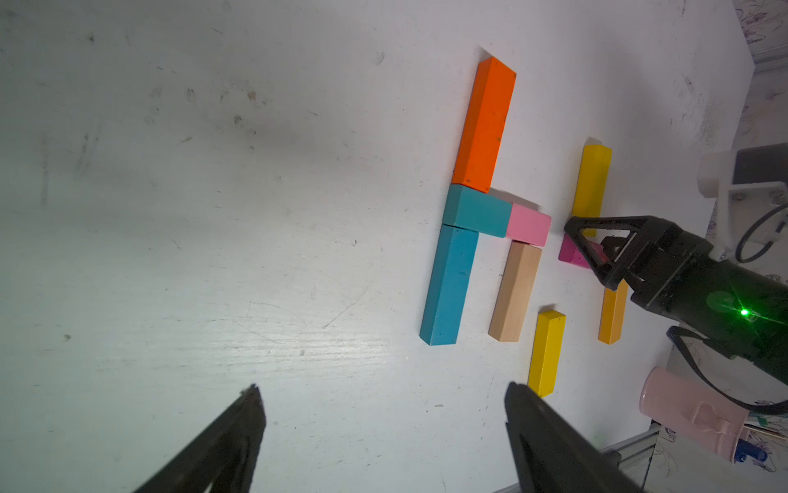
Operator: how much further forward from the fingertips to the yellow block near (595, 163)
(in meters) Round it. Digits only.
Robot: 0.23
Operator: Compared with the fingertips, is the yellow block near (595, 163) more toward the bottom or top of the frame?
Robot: top
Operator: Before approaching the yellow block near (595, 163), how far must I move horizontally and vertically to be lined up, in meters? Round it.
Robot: right: 0.22, up: 0.03
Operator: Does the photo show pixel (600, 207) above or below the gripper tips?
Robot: above
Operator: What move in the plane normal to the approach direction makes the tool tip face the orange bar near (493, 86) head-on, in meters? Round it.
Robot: right: 0.08, up: 0.09
